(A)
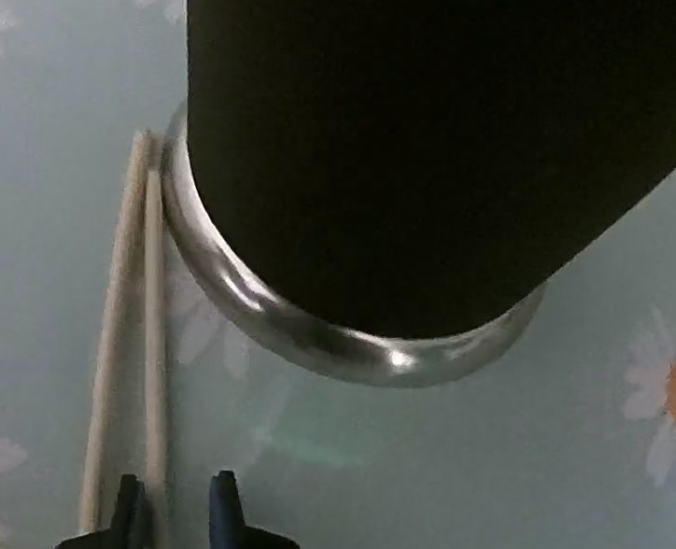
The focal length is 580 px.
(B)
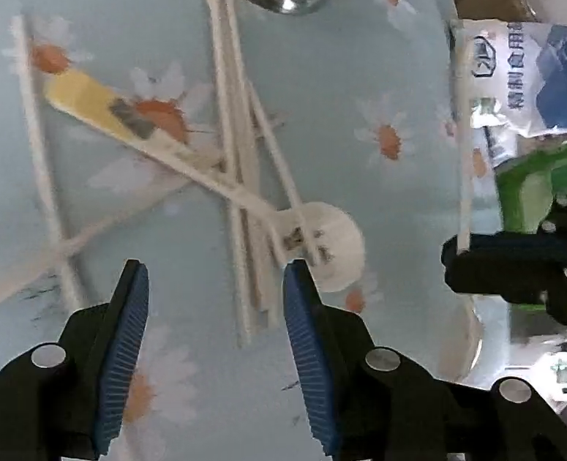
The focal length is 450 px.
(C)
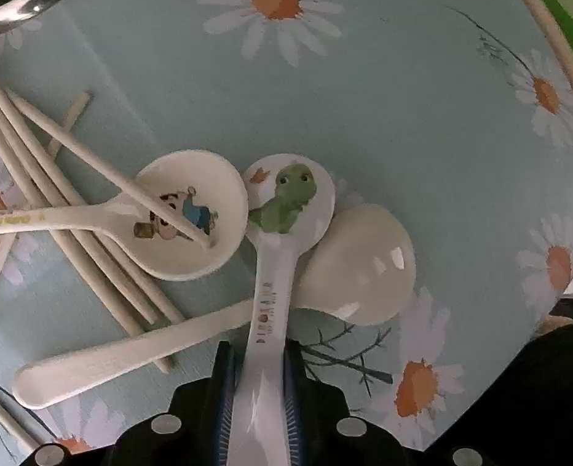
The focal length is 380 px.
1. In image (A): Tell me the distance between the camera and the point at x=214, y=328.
14.0 cm
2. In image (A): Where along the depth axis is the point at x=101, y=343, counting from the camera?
13.1 cm
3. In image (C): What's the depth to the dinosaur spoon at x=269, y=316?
11.6 cm
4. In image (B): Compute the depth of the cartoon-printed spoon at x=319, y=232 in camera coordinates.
21.9 cm
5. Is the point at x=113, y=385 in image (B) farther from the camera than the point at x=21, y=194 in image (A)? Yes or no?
no
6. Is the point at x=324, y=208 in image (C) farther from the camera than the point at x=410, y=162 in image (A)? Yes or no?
yes
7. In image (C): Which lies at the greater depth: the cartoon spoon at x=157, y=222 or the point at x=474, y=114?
the point at x=474, y=114
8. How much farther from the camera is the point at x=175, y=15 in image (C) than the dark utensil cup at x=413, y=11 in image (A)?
7.6 cm
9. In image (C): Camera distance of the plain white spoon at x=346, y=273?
12.5 cm
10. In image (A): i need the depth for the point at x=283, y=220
11.3 cm
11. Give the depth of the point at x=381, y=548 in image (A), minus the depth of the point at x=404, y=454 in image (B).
6.8 cm
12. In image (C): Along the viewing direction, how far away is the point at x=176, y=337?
11.6 cm
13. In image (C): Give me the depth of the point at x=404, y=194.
14.2 cm
